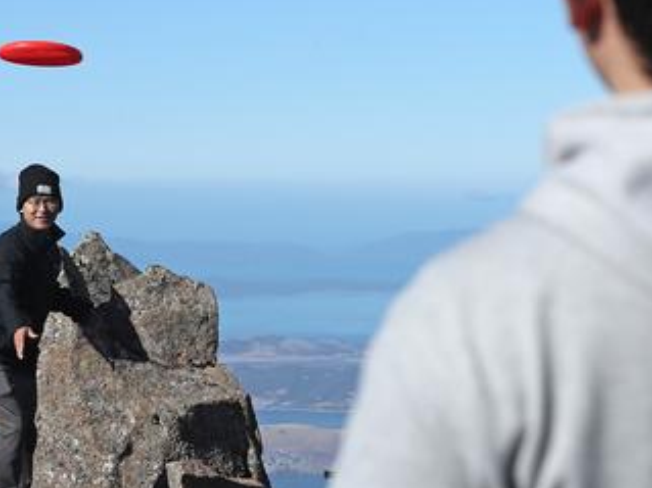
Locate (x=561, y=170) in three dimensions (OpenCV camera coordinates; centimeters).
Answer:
(25, -8, 209)

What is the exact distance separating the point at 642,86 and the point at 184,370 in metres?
19.1

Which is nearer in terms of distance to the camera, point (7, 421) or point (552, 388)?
point (552, 388)

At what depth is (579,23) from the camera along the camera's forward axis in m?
2.20

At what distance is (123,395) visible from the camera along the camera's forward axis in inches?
780

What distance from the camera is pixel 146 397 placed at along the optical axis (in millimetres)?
19845

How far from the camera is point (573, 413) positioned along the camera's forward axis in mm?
1972

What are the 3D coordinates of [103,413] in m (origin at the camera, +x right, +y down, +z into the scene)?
(-2.20, 1.68, 19.52)

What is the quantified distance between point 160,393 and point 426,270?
1820cm

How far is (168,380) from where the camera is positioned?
805 inches

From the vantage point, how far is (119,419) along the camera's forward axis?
19548 mm

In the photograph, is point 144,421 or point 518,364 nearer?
point 518,364

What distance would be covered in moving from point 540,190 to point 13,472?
15.8m

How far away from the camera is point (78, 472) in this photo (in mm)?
19033

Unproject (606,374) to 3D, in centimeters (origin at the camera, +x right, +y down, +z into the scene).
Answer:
(28, 13, 199)

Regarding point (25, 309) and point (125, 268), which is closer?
point (25, 309)

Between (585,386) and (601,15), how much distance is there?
457mm

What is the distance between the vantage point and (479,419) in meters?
1.95

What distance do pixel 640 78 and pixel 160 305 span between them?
19518 mm

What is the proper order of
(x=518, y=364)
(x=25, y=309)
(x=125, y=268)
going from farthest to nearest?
(x=125, y=268) → (x=25, y=309) → (x=518, y=364)

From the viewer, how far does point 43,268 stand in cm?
1741

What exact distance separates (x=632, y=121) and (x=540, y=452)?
14.1 inches

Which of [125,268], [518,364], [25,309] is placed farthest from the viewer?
[125,268]
